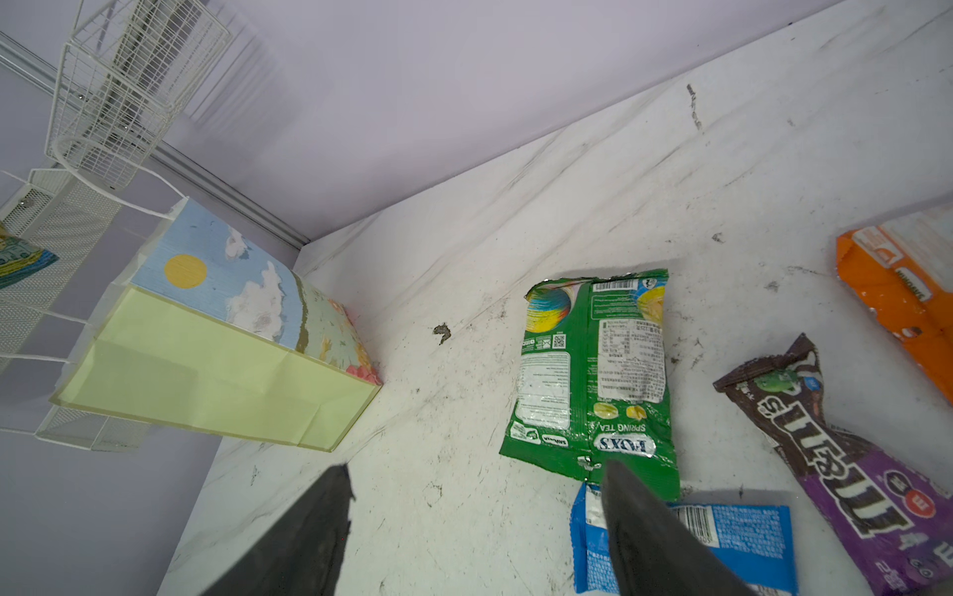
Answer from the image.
Operator: A person facing the same way as the camera: which side of the green packet at (590, 412) is the dark bar wrapper on for them, right or left?
Robot: Right
Operator: Measuring horizontal pixel position from the image's left edge, is the dark bar wrapper farther from that edge than the green packet at (590, 412)?
Robot: Yes
Operator: Suppose we store range-from-camera for the green packet at (590, 412) and the dark bar wrapper. Which gets the minimum of the two ranges, the dark bar wrapper or the green packet at (590, 412)?
Robot: The dark bar wrapper
Operator: In pixel coordinates where y counts downward from the top row, which of the blue packet at (746, 535) or the green packet at (590, 412) has the smaller y value?
Robot: The green packet
Operator: In photo terms, if a rope tied to the blue packet at (746, 535) is pulled rightwards, does the blue packet at (746, 535) move toward the centre or away from the centre?
Robot: Away from the centre
